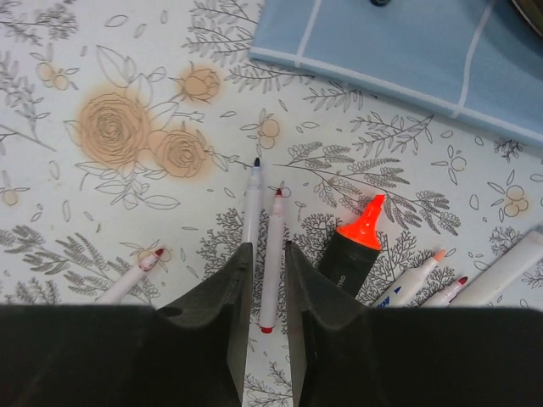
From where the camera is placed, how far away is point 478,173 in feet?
0.602

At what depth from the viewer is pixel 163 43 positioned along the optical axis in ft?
0.583

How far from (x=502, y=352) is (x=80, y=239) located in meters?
0.217

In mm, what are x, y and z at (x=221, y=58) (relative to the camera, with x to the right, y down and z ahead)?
(-27, -80, 178)

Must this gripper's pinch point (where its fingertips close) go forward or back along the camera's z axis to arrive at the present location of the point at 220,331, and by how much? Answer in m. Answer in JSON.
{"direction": "back", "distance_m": 0.078}

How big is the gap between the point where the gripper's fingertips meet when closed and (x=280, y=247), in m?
0.044

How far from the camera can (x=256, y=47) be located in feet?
0.551

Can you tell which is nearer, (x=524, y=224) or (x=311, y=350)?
(x=311, y=350)

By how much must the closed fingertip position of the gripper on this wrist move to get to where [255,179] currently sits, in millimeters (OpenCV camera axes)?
(-8, -35, 37)

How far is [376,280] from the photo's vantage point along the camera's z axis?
7.75 inches

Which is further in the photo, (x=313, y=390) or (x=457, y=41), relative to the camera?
(x=457, y=41)

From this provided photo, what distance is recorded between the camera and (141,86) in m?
0.182

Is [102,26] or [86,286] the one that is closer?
[102,26]

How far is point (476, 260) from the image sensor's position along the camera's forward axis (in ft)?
0.630

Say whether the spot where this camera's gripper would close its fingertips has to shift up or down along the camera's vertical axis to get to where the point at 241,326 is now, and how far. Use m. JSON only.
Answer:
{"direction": "down", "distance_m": 0.021}

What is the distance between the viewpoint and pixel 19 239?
201 millimetres

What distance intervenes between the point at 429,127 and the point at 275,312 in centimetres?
13.7

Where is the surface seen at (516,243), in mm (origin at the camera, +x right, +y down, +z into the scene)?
(141, 21, 190)

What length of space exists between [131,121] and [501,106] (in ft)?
0.637

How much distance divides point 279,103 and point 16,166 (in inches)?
6.20

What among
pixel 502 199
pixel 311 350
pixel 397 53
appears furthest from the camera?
pixel 502 199

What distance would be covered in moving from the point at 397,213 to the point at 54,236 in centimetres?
20.3

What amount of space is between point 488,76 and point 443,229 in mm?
83

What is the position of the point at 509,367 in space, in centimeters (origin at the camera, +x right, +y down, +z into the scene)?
(2.3, 1.5, 3.1)

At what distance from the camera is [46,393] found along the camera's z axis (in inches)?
1.19

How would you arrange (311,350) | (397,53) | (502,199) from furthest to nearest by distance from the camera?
(502,199) > (397,53) > (311,350)

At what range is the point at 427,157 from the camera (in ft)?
0.600
